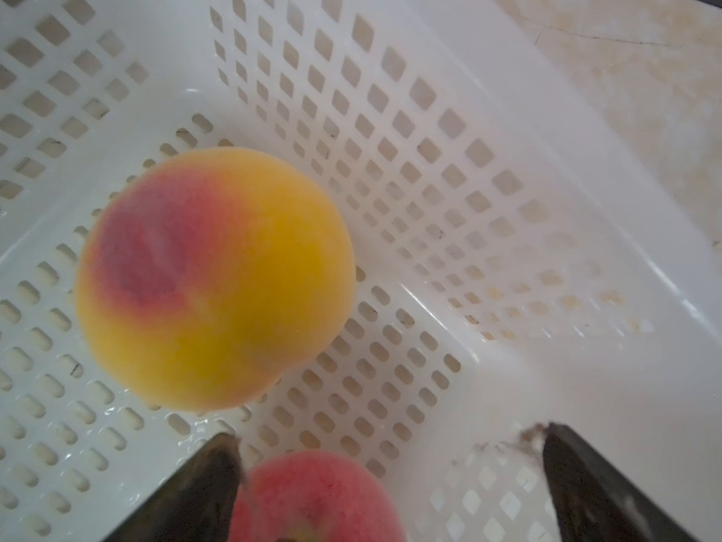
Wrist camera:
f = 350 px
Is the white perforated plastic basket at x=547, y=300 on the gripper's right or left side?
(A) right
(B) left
(A) right
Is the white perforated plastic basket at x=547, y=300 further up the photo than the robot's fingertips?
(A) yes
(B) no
(A) yes
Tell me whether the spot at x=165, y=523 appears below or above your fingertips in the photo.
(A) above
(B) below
(B) below
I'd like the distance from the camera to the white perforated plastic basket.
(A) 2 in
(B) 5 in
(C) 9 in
(B) 5 in
